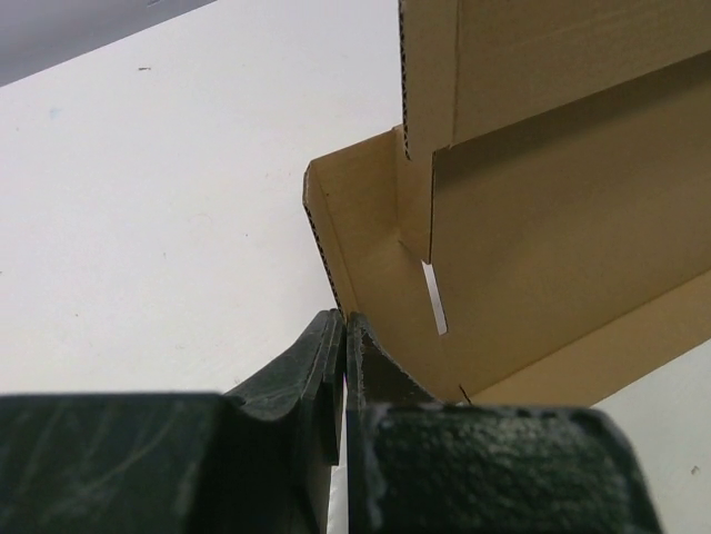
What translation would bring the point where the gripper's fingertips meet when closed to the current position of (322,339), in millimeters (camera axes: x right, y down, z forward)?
(-5, 2, -36)

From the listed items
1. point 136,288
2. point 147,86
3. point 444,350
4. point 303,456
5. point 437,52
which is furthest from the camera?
point 147,86

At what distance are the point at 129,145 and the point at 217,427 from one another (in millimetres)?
367

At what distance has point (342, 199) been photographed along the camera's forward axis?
14.6cm

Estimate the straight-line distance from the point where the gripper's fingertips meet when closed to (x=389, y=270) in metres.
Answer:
0.026

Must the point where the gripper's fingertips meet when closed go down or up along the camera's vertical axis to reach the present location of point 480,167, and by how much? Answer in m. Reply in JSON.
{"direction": "up", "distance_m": 0.053}

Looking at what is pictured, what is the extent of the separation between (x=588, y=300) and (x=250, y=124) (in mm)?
272

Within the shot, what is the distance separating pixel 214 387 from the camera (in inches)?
8.71

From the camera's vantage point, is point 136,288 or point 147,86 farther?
point 147,86

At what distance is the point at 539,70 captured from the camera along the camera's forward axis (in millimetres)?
119

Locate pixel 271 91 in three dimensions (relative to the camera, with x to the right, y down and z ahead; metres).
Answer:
(-0.075, -0.152, 0.367)

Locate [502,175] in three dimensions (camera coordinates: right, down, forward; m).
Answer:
(0.052, -0.035, 0.158)

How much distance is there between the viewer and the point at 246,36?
1.392ft

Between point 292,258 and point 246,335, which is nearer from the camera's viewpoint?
point 246,335

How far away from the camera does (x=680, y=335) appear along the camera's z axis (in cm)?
21.7

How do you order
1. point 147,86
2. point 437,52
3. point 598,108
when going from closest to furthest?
point 437,52 < point 598,108 < point 147,86

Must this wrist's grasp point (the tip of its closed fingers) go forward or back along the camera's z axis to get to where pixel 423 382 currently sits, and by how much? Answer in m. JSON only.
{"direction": "forward", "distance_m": 0.044}

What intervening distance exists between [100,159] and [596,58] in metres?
0.339

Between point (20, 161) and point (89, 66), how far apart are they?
13.4 centimetres

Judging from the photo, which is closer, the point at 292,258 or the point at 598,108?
the point at 598,108

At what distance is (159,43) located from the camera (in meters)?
0.427

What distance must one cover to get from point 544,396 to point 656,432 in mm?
49

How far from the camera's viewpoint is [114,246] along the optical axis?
28.0 centimetres

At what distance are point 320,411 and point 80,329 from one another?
233mm

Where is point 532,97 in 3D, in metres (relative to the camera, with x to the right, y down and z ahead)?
(0.049, -0.050, 0.123)

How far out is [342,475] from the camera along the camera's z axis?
0.193m

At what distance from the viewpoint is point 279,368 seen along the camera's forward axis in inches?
3.73
